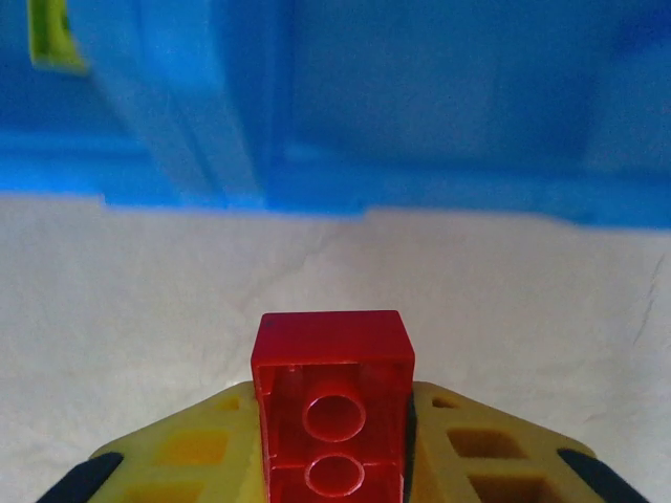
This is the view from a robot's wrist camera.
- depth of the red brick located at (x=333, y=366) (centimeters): 8.2
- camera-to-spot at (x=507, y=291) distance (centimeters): 19.2
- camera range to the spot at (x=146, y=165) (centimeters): 12.4
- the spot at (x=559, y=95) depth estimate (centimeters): 16.9
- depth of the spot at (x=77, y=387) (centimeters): 20.6
